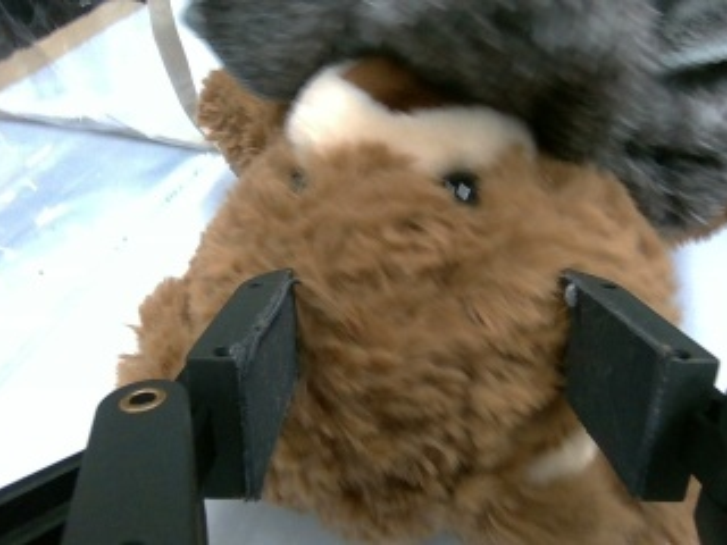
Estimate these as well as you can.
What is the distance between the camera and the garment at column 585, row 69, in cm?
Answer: About 10.8 cm.
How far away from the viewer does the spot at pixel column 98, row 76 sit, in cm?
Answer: About 36.6 cm.
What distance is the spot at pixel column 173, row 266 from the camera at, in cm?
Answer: About 24.1 cm.
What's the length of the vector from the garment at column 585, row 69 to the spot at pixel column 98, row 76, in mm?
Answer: About 367 mm.
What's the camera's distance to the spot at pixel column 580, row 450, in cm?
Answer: About 9.0 cm.
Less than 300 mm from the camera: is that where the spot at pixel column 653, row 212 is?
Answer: Yes.
